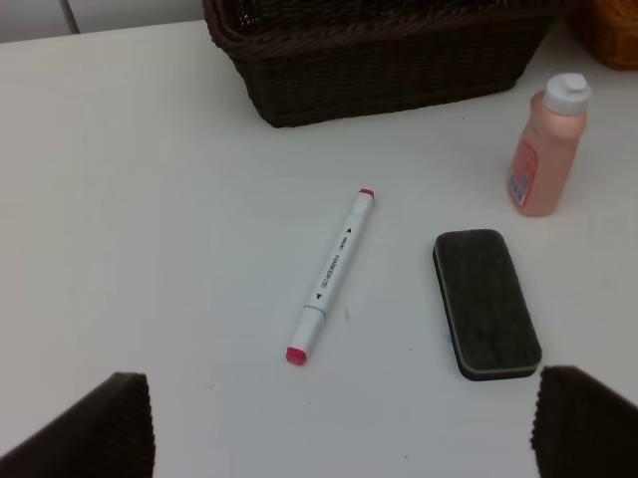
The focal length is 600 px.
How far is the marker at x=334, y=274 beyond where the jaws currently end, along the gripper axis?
302 mm
